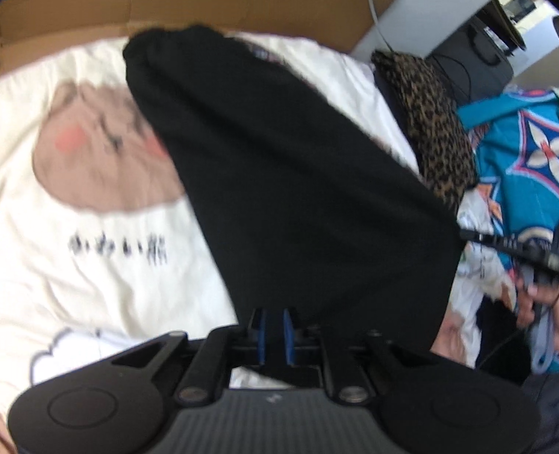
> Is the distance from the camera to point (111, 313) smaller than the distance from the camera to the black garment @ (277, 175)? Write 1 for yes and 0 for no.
1
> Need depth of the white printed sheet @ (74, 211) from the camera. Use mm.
Around 196 millimetres.
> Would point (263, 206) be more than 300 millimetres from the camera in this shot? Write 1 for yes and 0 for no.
0
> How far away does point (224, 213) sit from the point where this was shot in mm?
Around 238 millimetres.
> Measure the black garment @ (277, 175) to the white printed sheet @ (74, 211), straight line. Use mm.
Around 196 millimetres.
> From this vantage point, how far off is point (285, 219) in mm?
Around 247 millimetres.
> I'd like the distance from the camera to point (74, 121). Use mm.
Around 221 millimetres.
